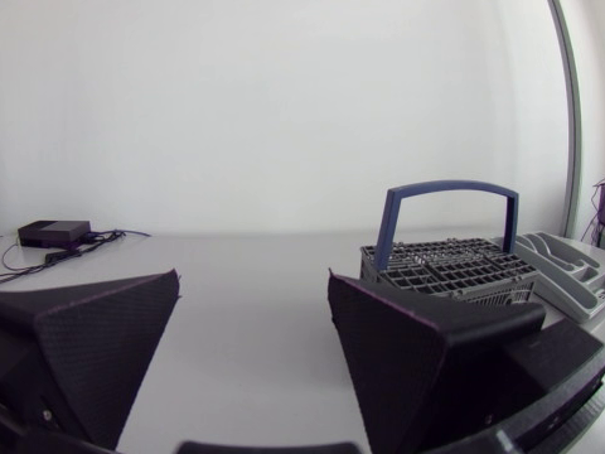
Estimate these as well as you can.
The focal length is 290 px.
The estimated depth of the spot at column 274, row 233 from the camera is 32.3 in.
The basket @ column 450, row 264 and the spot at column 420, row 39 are 30.6 in apart.
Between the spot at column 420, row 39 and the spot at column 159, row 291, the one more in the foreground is the spot at column 159, row 291.
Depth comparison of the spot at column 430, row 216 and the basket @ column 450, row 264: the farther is the spot at column 430, row 216.
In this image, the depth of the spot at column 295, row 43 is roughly 26.7 in.
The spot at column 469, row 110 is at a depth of 31.6 in.
